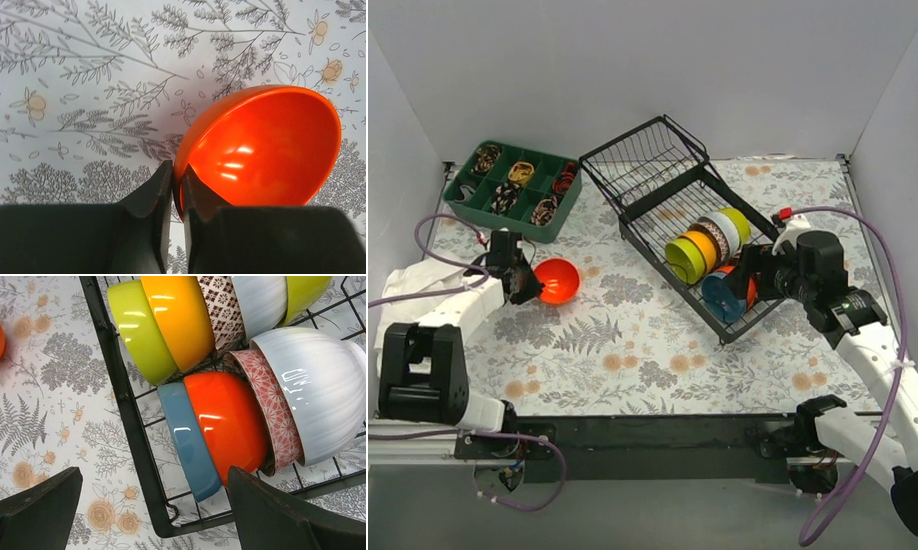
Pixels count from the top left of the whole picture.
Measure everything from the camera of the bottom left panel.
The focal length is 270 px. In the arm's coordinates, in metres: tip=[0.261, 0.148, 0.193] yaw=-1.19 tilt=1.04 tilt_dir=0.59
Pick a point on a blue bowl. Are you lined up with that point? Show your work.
Blue bowl: at (194, 452)
Where the gripper would land if lowered vertically: (183, 473)
Offset right in the picture ≈ 0.009 m
Offset up in the picture ≈ 0.016 m
Picture right, in the arm's axes = (cos(yaw), sin(yaw)) = (cos(-1.19), sin(-1.19)) = (0.372, -0.928)
Picture up, in the arm's axes = (-sin(yaw), cos(yaw)) = (0.928, 0.372)
Move = offset right · picture right + offset up · picture up = 0.009 · (0.372, -0.928) + 0.016 · (0.928, 0.372) = (0.018, -0.002) m
Target = tip + move = (0.261, 0.148) + (0.018, -0.002) = (0.279, 0.146) m
Length of the move = √(0.018² + (-0.002)²) = 0.018 m
Lined up (within 0.02 m)? 0.018 < 0.02, so yes
